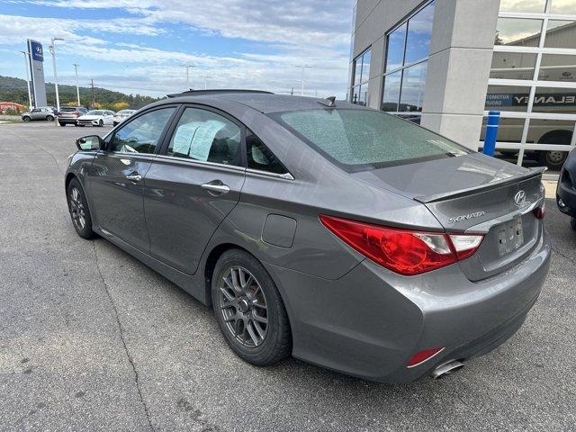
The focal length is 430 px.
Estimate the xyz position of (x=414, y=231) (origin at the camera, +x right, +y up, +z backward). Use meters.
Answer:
(0.54, -0.07, -1.86)

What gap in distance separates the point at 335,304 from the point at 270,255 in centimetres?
44

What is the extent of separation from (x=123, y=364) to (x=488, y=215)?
2.21 meters

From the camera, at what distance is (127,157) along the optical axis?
144 inches

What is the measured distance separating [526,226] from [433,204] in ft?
2.84

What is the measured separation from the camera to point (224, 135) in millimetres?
2816

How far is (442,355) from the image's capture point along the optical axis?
1957 millimetres

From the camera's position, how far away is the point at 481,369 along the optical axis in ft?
8.55

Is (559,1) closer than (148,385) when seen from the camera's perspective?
No

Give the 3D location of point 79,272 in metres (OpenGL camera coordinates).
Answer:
(-1.91, -0.52, -3.97)

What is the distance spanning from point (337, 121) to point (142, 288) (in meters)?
2.16

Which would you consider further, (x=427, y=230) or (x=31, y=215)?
(x=31, y=215)

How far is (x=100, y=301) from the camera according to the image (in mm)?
3436

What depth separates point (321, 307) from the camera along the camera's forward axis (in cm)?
210

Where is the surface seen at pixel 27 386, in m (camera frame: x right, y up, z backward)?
(-1.45, -0.95, -2.40)

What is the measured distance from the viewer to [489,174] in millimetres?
2344

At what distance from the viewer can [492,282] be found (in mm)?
2070

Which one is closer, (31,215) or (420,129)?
(420,129)

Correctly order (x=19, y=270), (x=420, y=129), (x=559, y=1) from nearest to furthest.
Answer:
(x=420, y=129) < (x=19, y=270) < (x=559, y=1)

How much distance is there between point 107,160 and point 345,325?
9.62 ft

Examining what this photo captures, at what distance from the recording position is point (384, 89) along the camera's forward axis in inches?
564

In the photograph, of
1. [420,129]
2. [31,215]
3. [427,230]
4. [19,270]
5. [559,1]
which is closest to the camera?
[427,230]

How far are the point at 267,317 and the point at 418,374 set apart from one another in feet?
2.77
